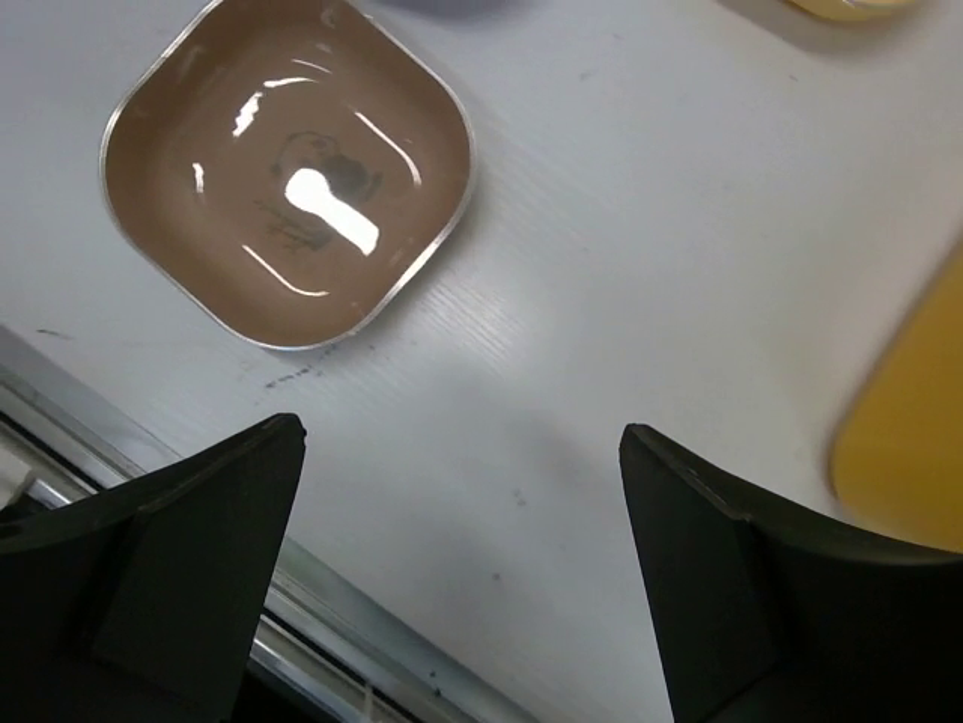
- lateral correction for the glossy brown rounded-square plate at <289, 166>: Left: 0.089 metres.
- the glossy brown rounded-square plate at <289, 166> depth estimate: 0.286 metres.
